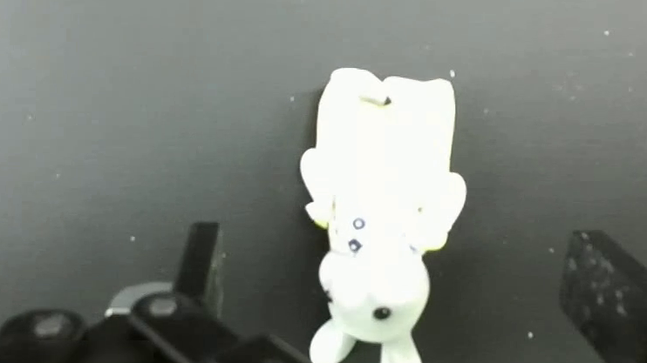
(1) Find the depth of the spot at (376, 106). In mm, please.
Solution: 189 mm.
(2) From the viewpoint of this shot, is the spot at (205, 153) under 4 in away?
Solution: No.
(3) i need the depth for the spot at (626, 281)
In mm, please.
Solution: 138 mm.
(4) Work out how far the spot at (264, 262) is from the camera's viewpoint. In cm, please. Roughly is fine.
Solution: 21 cm.
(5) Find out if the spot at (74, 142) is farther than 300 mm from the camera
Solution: No.
